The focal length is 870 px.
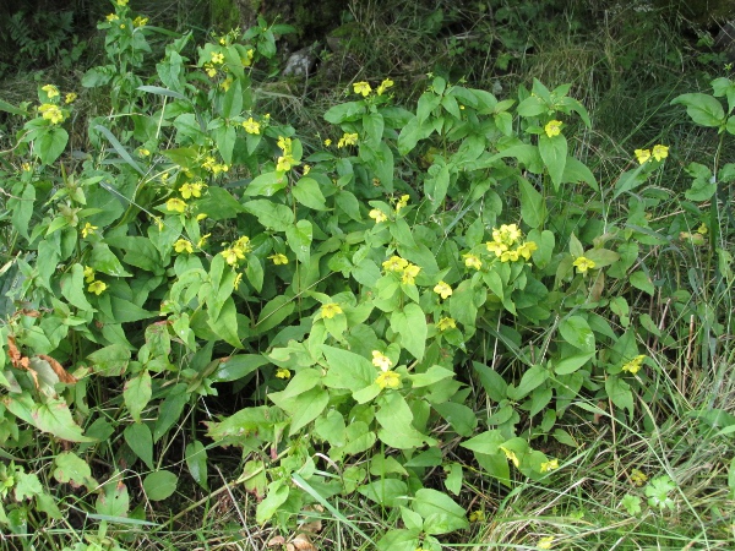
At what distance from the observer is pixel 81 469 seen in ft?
7.65

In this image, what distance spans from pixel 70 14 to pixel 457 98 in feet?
10.1

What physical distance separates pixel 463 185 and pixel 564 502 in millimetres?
996

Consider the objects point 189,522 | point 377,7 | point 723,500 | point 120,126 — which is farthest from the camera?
point 377,7

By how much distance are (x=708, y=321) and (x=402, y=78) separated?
7.16 ft

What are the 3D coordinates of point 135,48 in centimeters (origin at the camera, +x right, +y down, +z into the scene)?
(-82, -81, 310)

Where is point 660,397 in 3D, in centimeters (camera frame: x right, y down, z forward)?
(86, 36, 255)

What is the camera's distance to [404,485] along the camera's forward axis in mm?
2291

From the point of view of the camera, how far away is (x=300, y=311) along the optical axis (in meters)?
2.65

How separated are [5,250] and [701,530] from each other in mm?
2188

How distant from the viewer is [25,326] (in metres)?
2.33

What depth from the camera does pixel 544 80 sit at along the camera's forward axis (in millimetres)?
4070

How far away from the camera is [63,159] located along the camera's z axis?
3723 millimetres

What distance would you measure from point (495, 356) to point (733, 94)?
104 cm

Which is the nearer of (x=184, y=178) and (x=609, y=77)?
(x=184, y=178)

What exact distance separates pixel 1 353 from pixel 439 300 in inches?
45.0

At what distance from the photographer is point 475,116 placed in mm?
2633

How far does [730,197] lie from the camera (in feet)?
9.66

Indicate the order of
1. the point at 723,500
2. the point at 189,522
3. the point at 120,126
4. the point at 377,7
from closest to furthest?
the point at 723,500 → the point at 189,522 → the point at 120,126 → the point at 377,7

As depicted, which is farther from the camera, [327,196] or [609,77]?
[609,77]

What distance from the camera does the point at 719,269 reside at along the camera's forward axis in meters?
2.66

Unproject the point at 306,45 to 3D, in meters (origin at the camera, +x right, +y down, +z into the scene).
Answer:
(-0.31, -1.17, 4.43)

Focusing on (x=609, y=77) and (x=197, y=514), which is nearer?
(x=197, y=514)
